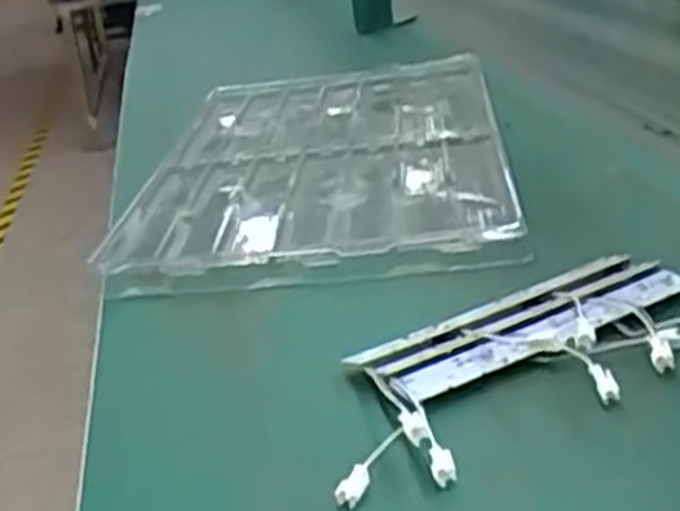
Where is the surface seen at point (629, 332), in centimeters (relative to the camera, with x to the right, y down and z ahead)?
(15.9, 4.2, 53.5)

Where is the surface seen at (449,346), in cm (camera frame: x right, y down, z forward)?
(6.0, 5.0, 53.5)

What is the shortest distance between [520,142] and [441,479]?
53.0 cm

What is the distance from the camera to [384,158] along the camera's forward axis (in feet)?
2.84

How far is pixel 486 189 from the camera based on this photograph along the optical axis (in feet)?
2.54

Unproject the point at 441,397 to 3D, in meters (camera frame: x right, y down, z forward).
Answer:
(0.052, 0.073, 0.502)

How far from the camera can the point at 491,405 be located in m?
0.50

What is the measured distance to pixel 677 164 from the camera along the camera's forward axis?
74.9 centimetres

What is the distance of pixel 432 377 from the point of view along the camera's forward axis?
513 mm

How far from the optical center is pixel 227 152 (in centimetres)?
90.6

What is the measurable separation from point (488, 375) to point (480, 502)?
84 millimetres

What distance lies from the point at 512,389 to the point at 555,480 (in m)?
0.06

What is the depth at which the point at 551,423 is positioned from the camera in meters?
0.49

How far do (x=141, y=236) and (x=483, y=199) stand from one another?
0.895ft

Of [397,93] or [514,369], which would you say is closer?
[514,369]

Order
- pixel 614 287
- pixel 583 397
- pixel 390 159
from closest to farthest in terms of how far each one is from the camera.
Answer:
pixel 583 397 < pixel 614 287 < pixel 390 159

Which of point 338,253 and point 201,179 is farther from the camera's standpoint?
point 201,179

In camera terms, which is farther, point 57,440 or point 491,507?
point 57,440

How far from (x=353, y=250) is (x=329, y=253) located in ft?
0.06

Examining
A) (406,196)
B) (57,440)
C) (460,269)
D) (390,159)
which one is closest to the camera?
(460,269)

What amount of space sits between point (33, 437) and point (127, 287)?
58.69 inches

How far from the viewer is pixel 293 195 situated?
803 mm

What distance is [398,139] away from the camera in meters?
0.89
